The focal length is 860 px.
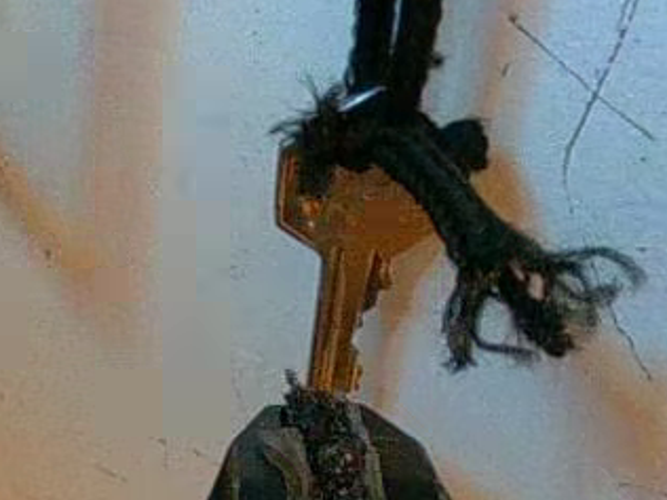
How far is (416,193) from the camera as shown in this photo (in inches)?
4.02

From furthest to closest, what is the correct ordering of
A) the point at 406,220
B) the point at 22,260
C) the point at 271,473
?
the point at 22,260 → the point at 406,220 → the point at 271,473

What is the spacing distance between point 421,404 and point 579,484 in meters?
0.024

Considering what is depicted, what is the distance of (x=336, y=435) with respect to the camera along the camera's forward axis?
0.093 m

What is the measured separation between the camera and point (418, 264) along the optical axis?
0.116m

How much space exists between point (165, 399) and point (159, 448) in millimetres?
14

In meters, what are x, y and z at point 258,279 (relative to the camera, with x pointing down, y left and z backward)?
(0.005, 0.012, -0.134)

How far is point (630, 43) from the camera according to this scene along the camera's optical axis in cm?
9.8

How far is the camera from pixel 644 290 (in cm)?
10.4

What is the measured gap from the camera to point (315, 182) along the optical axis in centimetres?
10.5

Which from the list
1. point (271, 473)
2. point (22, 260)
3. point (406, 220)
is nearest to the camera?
point (271, 473)

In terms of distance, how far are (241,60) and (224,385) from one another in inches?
2.28

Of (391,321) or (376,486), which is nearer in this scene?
(376,486)

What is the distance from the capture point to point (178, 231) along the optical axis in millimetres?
142

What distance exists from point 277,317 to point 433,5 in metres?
0.054

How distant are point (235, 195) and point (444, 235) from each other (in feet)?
0.130

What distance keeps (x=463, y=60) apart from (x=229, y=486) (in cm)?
5.6

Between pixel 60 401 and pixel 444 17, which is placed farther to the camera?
pixel 60 401

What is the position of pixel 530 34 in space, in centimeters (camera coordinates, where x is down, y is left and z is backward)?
(-2.4, -2.2, -10.1)

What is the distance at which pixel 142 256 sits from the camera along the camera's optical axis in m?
0.149

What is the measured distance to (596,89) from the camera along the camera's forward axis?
0.101 m

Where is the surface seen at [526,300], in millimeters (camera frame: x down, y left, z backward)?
(7, -24, -110)

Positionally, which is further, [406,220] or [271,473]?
[406,220]
